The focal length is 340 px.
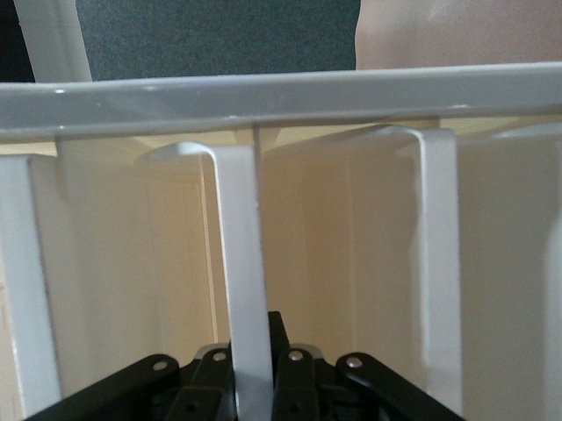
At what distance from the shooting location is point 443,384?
4.69 inches

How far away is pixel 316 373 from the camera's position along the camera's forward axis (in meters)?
0.114

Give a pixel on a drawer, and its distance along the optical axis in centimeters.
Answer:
[351,263], 20.6 centimeters

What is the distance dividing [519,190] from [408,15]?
0.756ft

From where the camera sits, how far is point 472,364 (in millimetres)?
223

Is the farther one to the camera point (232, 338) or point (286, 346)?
point (286, 346)

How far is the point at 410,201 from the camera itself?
12.1 cm

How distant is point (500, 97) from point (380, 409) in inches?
3.90

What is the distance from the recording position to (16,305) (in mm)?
101

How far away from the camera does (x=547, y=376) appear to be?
0.583ft

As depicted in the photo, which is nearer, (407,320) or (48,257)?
(48,257)

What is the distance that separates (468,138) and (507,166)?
3.2cm

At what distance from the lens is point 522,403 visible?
7.67 inches

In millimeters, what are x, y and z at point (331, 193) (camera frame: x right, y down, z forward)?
(31, -14, 222)

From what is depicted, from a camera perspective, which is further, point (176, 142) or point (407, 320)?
point (407, 320)

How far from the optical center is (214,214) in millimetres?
305

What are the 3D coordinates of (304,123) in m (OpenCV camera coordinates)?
(0.006, -0.028, 0.104)

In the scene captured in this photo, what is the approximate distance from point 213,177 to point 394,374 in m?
0.086
